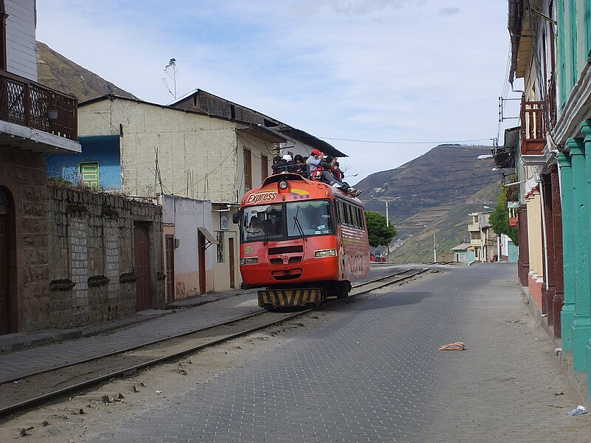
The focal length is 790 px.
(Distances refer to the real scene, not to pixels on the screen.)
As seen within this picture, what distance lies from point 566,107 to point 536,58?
5.51 metres

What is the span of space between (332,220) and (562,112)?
984 cm

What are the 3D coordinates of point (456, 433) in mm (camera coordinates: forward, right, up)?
(7508, 1523, -2014)

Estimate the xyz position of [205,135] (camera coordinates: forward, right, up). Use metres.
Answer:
(34.81, -3.95, 3.78)

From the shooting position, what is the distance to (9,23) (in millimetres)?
16531

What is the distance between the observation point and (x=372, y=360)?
471 inches

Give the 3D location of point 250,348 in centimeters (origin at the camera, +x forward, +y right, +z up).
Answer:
(1341, -77, -216)

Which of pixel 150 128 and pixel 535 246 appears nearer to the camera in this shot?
pixel 535 246

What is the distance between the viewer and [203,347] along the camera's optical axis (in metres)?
13.1

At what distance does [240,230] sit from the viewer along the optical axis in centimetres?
2016

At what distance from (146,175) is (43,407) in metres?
27.6

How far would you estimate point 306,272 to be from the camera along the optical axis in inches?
755

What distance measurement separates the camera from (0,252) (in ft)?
51.0

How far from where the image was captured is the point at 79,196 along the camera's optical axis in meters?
18.1

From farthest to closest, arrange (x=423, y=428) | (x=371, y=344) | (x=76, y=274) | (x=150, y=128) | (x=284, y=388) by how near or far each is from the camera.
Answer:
1. (x=150, y=128)
2. (x=76, y=274)
3. (x=371, y=344)
4. (x=284, y=388)
5. (x=423, y=428)

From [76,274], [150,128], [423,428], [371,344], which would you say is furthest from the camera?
[150,128]

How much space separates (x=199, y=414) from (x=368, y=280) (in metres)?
27.9

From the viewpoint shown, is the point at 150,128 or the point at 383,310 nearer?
the point at 383,310

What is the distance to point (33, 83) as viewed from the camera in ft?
51.1

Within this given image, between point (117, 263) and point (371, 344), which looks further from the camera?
point (117, 263)

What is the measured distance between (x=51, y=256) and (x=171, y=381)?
7.67 m

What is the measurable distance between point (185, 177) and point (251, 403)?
27024mm

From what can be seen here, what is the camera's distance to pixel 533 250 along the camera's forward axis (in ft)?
69.2
